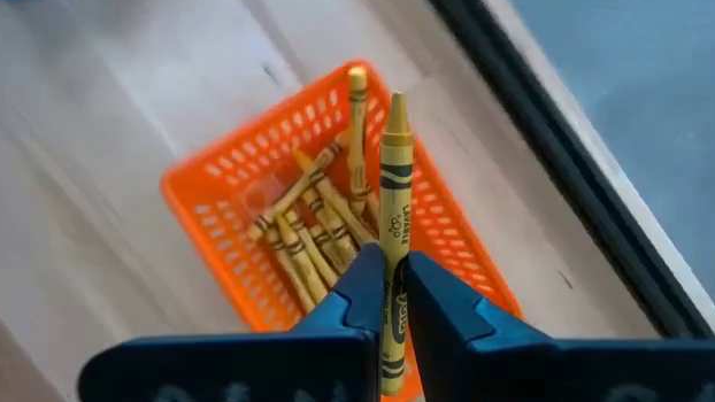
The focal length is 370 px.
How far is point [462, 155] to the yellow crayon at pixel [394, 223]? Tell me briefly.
The distance is about 15.4cm.
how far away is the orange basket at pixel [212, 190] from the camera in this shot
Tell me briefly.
Close to 19.3cm.
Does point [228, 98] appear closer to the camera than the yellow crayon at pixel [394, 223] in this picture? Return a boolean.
False
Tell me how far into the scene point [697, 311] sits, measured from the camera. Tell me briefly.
Roughly 23.1cm from the viewpoint.
